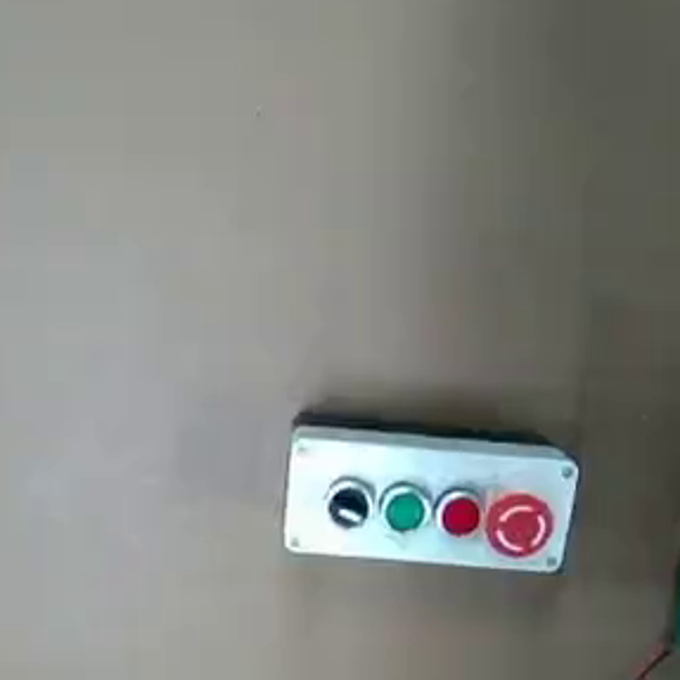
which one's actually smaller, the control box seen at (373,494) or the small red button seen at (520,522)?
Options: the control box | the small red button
the small red button
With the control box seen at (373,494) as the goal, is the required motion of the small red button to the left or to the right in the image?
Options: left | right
left
